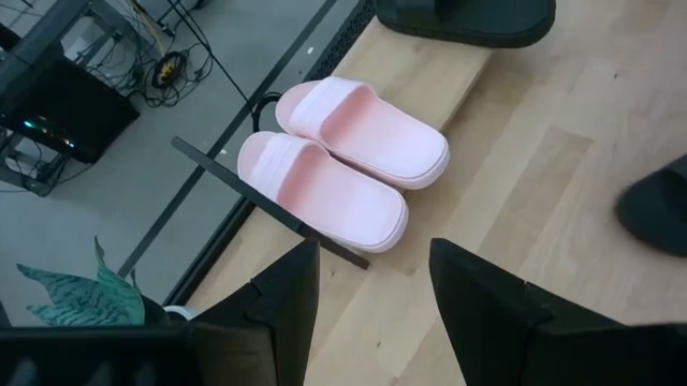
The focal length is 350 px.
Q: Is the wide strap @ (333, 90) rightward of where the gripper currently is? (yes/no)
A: No
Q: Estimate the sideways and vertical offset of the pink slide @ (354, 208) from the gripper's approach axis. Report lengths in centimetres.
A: Left: 0.2cm / down: 9.0cm
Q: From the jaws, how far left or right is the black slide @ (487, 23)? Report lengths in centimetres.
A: Right: 16.6cm
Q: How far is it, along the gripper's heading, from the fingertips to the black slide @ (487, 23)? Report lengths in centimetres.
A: 38.4cm
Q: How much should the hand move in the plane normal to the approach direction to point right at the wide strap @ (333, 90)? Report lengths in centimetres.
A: Left: 2.8cm / up: 3.2cm
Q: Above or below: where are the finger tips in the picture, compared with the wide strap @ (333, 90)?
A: Below
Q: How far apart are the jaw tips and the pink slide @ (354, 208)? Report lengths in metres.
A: 0.280m
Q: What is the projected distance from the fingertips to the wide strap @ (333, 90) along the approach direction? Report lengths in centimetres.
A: 35.6cm
